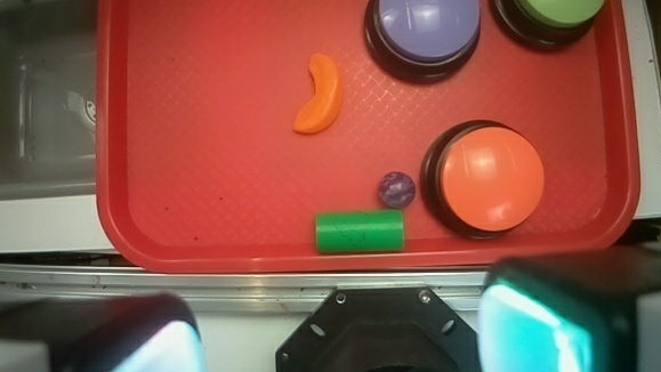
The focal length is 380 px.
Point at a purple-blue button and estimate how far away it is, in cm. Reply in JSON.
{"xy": [427, 2], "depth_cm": 25.7}
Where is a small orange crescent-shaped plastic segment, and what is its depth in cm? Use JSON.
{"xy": [321, 111], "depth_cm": 27.7}
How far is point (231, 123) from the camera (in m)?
0.285
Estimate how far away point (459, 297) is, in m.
0.279
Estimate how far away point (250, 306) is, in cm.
27.6
